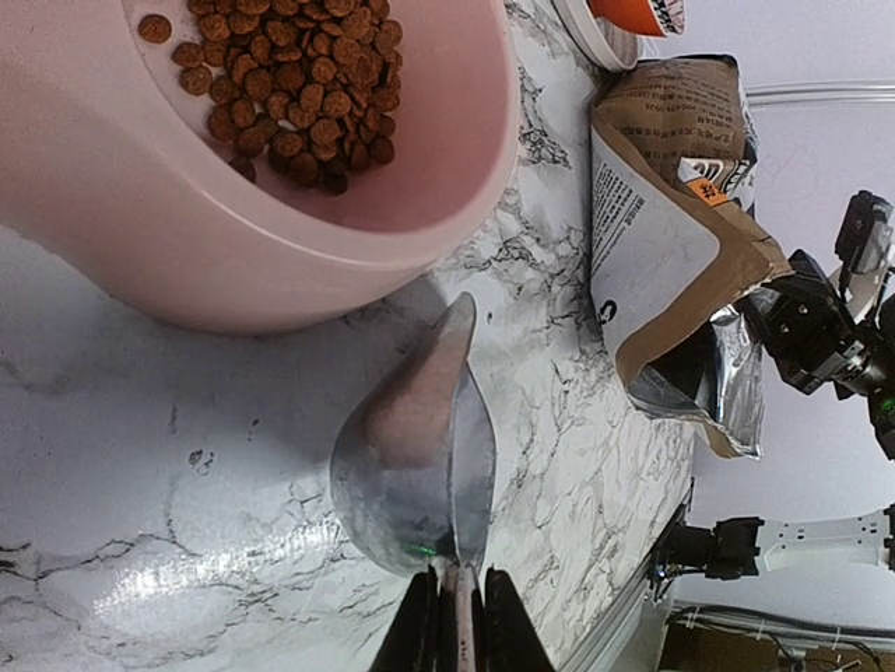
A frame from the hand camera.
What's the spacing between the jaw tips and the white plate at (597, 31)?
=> Approx. 0.357m
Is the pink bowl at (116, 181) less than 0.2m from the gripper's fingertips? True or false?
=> True
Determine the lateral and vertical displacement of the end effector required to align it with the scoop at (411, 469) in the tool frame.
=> 0.011m to the left / 0.022m up
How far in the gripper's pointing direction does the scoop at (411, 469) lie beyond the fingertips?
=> Approx. 0.016m
